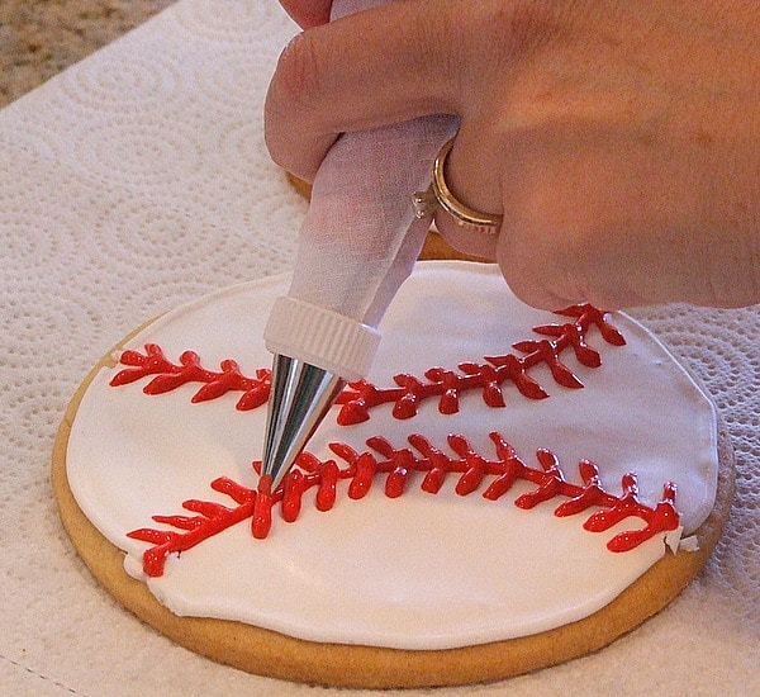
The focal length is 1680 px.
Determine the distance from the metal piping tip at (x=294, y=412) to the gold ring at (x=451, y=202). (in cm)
roughly 5.8 cm

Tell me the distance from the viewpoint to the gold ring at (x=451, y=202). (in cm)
roughly 33.2 cm

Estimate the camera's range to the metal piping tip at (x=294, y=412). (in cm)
roughly 35.4 cm

